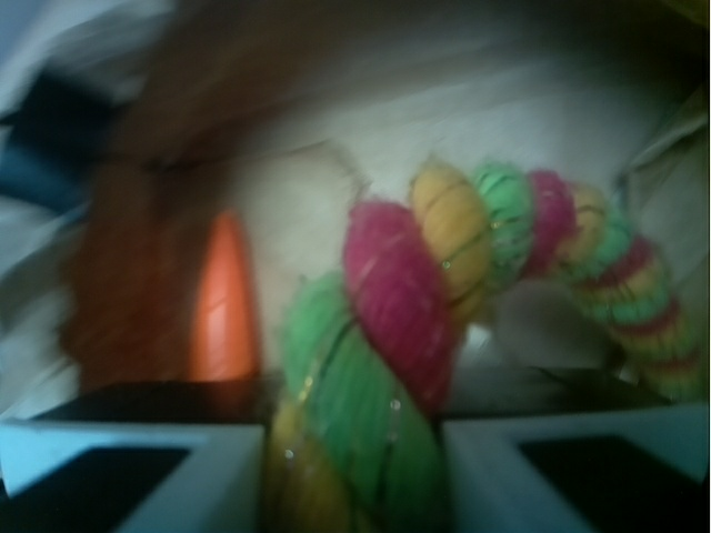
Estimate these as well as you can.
I want to know how far pixel (432, 142) is from the camera. The distance between the lens and pixel (432, 142) is 15.1 cm.
Pixel (353, 170) and pixel (77, 182): which of them is farther from the lens? In this photo, of pixel (353, 170) and pixel (77, 182), the more distant one is pixel (353, 170).
Given pixel (294, 215) and pixel (524, 113), return the one farther from the camera. Depth comparison of pixel (294, 215) and pixel (524, 113): the farther is pixel (294, 215).
Quick one: pixel (56, 153) or pixel (551, 84), which is farther out from the camera? Looking at pixel (551, 84) and pixel (56, 153), the one further back is pixel (551, 84).
